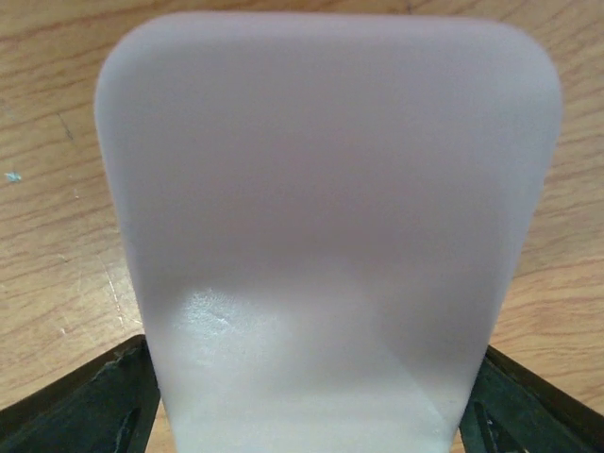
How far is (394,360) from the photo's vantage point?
3.05 inches

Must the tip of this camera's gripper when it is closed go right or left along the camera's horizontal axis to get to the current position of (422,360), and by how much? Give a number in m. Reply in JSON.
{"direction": "right", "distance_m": 0.024}

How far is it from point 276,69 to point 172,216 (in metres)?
0.030

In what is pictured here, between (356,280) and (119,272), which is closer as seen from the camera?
(356,280)

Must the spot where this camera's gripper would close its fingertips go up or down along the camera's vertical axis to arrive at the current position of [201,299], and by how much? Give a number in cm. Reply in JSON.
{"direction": "up", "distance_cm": 1.8}

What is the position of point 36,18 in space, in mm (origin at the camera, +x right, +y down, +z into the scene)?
(-51, -40, 71)

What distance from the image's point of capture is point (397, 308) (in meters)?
0.072

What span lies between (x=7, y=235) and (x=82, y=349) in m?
0.042

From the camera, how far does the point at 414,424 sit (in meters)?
0.086

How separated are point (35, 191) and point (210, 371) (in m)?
0.060

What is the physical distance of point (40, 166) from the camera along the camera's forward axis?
0.085m

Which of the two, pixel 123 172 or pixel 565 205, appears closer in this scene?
pixel 123 172

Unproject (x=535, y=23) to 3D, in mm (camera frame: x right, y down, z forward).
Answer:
(46, -40, 72)

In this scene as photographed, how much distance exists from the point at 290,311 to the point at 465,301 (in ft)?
0.113

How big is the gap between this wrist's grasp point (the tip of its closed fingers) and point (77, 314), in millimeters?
68

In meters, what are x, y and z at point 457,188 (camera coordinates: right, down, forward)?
(0.026, -0.006, 0.062)

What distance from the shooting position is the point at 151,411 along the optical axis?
93 millimetres

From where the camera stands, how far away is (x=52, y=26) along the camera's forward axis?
0.071 meters

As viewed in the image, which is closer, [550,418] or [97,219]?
[550,418]

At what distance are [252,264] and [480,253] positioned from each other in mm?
42

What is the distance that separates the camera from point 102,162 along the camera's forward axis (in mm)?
85

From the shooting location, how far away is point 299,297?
0.071m

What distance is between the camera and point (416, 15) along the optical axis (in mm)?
71

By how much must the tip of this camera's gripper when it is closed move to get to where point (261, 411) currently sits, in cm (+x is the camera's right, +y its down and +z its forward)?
(-1.1, 1.0, -1.2)

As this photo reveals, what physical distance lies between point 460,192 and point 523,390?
39mm
